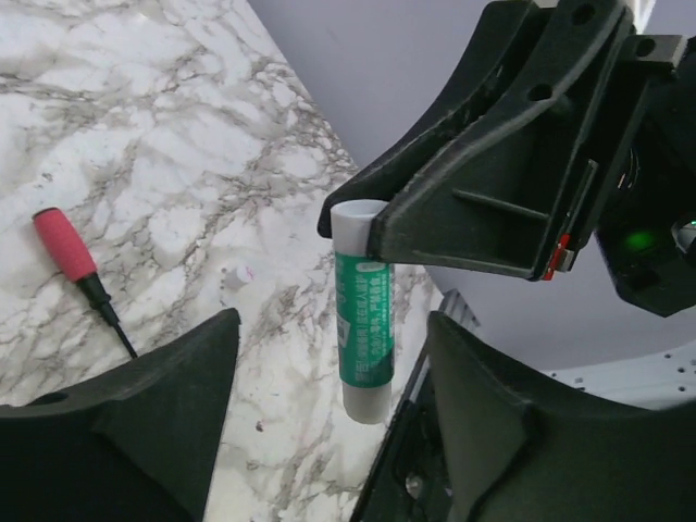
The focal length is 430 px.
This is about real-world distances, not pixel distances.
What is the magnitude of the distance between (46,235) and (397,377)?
437 millimetres

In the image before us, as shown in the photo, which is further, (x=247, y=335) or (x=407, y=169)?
(x=247, y=335)

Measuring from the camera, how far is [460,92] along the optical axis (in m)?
0.16

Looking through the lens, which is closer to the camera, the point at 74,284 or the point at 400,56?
the point at 74,284

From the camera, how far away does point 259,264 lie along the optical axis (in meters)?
0.47

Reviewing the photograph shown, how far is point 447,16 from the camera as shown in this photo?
60.9cm

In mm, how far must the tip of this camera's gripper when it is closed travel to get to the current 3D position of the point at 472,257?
55

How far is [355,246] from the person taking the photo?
125 millimetres

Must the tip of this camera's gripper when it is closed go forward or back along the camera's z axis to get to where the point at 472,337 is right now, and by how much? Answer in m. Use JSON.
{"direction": "back", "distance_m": 0.034}

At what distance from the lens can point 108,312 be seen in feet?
1.06

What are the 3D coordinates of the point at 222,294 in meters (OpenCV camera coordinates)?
(-0.128, 0.028, 0.423)

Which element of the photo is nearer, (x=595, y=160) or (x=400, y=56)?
(x=595, y=160)

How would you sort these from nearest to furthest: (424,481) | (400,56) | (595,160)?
(595,160) < (424,481) < (400,56)

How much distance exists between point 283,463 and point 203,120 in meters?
0.39

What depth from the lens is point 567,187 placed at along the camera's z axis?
0.516ft

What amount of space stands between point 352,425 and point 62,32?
497mm

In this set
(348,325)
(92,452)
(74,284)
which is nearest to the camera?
(92,452)

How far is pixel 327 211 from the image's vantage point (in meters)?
0.13

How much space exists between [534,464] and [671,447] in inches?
0.98

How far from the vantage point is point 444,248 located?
0.14 metres

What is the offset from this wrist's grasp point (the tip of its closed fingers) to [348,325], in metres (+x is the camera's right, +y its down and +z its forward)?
(0.006, 0.000, -0.016)

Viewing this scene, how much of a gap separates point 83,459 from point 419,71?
696 millimetres

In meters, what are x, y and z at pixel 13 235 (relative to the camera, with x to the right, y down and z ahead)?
(-0.245, -0.022, 0.305)

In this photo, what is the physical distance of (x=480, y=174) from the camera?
14.3 cm

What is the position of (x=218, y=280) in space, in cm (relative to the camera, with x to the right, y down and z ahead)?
(-13.3, 1.4, 42.5)

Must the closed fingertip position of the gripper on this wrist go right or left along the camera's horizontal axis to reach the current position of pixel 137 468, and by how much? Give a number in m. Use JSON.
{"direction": "left", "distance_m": 0.032}

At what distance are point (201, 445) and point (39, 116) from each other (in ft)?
1.22
